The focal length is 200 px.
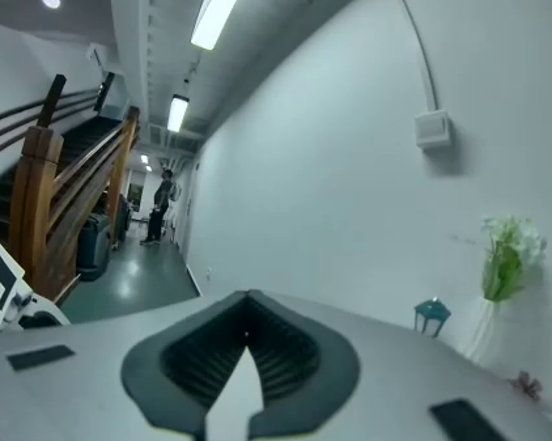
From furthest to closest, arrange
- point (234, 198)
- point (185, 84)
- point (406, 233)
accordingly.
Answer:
point (185, 84) > point (234, 198) > point (406, 233)

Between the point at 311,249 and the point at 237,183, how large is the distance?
98.1 centimetres

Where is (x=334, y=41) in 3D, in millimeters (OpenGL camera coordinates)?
(320, 872, -740)

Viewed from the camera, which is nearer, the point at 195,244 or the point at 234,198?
the point at 234,198

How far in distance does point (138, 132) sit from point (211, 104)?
1.651 meters

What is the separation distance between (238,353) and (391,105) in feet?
2.410

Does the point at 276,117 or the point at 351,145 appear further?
the point at 276,117

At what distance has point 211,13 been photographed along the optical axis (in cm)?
77.1

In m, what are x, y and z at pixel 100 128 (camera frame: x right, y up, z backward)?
(-3.383, 1.695, -2.669)

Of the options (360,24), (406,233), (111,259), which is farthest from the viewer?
(111,259)

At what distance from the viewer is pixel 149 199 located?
3.737 meters

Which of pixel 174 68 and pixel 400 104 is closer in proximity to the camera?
pixel 400 104

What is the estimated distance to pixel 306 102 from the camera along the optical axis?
2.985 ft

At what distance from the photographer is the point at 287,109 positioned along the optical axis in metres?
1.061

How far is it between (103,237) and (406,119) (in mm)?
2813

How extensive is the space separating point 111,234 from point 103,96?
3.252 meters

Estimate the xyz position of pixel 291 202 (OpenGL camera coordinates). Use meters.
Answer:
(0.073, 0.087, -0.949)

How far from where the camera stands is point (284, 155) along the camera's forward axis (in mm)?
1034

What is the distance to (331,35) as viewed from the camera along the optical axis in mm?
755

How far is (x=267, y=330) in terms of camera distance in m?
0.092

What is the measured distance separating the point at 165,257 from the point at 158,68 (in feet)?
9.637

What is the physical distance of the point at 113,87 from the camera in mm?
2878

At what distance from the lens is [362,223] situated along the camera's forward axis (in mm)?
618
